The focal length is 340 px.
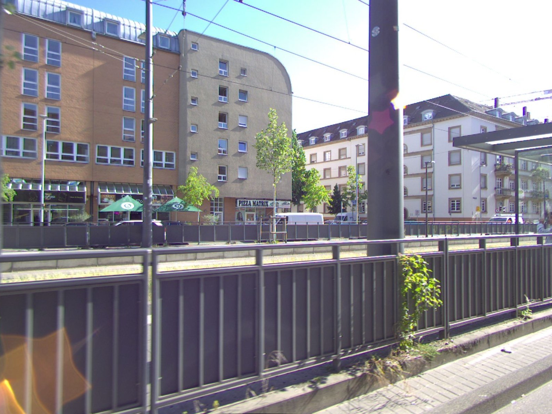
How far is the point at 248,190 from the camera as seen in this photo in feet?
123

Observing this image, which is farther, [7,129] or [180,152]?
[180,152]

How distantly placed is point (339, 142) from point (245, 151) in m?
29.9

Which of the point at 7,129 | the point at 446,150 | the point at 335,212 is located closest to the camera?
the point at 7,129

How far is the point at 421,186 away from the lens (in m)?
51.3

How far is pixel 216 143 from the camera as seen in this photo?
116ft

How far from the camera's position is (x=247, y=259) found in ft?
34.5

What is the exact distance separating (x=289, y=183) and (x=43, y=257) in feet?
108

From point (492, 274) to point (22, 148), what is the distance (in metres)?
33.0

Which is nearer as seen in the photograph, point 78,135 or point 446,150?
point 78,135

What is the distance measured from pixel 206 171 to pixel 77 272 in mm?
27187

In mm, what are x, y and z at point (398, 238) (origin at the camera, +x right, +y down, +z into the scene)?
(1067, 269, 3025)

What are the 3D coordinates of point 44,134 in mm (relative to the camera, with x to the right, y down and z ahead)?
(-19437, -5875, 27539)

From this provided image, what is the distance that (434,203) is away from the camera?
49950 millimetres

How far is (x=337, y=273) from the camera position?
8.70 meters

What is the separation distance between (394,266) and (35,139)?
32758mm

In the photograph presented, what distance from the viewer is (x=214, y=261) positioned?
10.4m

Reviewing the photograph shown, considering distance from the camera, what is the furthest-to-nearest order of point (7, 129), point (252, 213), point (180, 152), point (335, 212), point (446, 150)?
1. point (335, 212)
2. point (446, 150)
3. point (252, 213)
4. point (180, 152)
5. point (7, 129)

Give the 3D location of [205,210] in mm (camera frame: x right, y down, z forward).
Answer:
(-7626, 341, 36026)

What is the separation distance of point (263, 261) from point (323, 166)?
5674cm

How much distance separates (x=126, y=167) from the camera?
3109 cm

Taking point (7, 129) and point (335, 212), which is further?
point (335, 212)

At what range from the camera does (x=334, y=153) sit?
63.5m
